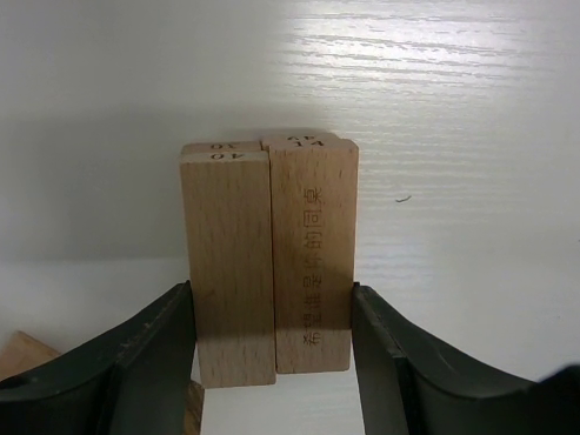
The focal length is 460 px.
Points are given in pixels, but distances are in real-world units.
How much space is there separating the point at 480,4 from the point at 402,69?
0.099ft

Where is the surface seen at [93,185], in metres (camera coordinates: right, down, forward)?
(-0.065, -0.011, 0.154)

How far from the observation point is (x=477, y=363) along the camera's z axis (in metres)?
0.081

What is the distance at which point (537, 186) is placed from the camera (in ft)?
0.553

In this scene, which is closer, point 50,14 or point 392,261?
point 50,14

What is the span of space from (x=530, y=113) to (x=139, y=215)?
139mm

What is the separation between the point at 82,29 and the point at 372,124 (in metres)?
0.093

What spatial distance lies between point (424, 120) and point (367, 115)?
0.020m

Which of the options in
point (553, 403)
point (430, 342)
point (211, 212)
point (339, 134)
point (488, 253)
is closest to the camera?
point (553, 403)

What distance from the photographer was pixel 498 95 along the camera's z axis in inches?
6.12

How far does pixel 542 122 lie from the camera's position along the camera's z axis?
6.31 inches

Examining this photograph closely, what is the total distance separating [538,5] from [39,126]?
16.2 cm

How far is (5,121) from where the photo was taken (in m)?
0.144

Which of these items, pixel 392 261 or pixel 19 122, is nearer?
pixel 19 122

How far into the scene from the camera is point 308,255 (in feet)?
0.454

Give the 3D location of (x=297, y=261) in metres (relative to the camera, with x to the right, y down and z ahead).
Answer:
(0.002, 0.013, 0.139)

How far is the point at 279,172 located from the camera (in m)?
0.130

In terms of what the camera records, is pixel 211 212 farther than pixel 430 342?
Yes

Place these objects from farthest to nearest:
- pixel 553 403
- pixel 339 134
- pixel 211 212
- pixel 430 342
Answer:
pixel 339 134 → pixel 211 212 → pixel 430 342 → pixel 553 403

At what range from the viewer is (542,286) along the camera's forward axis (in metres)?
0.185

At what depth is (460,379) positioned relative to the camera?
6.9cm

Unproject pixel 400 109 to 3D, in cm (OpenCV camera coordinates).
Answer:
(3.7, -3.6, 15.4)

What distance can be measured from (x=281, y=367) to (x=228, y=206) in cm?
5.8
